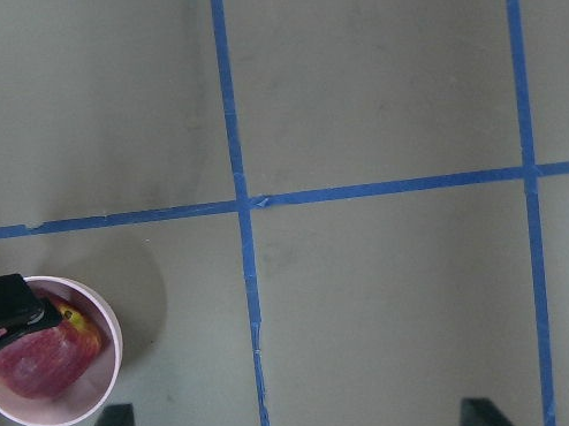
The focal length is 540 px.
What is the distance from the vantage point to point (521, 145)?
444mm

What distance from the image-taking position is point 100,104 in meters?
0.443

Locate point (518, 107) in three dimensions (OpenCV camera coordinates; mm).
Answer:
(188, -85, 443)

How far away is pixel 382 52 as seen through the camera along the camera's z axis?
44.1 centimetres

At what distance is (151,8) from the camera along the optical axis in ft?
1.441

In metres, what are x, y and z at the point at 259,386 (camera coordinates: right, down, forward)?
(-0.021, 0.148, 0.454)

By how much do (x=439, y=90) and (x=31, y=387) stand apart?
0.397 metres

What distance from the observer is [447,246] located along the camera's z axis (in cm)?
44.8

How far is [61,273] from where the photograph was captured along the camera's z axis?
1.477ft

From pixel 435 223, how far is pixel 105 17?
32.3 cm

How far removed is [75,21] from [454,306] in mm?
395

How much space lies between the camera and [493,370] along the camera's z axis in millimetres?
453

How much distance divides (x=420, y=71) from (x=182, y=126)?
200 millimetres

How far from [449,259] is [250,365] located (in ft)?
0.619

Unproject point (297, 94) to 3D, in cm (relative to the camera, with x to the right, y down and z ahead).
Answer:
(1.1, -9.7, 44.3)

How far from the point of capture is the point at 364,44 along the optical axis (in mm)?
441

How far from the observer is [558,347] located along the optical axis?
0.452 meters

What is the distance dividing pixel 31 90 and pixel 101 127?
0.068 m
